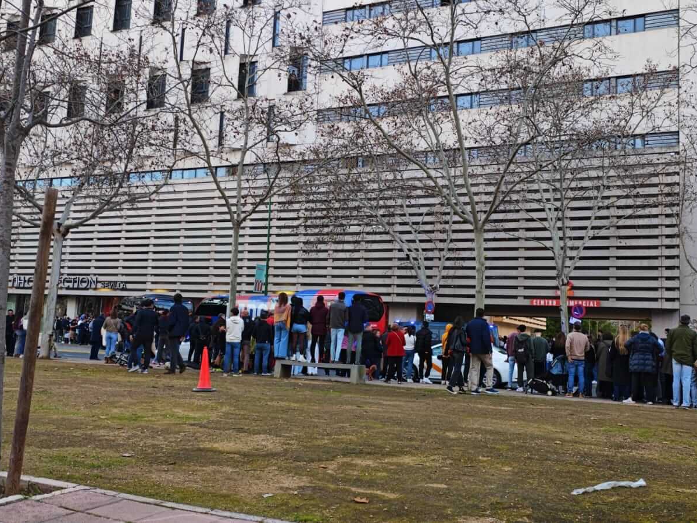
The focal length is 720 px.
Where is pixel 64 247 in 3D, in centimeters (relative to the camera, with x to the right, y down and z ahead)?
(-1872, -92, 4792)

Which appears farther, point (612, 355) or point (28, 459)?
point (612, 355)

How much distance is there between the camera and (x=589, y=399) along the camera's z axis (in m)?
16.0

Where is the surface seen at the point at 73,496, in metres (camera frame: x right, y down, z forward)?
(-1.81, 1.55, 4.77)

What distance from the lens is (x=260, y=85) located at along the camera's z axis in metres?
40.9

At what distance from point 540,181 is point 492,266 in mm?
8202

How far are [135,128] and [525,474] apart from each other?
17.1 meters

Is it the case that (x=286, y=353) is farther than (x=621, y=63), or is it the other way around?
(x=621, y=63)

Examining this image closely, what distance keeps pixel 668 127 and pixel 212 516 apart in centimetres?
2995

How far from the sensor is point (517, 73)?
1988cm

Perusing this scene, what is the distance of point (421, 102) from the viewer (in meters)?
19.3

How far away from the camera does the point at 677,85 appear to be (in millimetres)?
26223

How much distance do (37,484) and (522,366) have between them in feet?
48.7

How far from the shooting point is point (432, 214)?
35752 mm

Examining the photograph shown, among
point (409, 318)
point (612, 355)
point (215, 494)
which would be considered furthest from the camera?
point (409, 318)

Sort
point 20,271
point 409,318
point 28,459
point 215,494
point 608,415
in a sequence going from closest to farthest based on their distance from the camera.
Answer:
point 215,494 → point 28,459 → point 608,415 → point 409,318 → point 20,271

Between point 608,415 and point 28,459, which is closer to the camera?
point 28,459

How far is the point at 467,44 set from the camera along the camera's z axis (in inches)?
1371

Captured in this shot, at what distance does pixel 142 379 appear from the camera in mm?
14990

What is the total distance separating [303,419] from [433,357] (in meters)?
12.1

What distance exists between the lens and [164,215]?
44.2 m

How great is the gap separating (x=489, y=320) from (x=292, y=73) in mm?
21828

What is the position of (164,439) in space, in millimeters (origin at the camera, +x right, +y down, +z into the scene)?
(-1873, 1809, 7366)
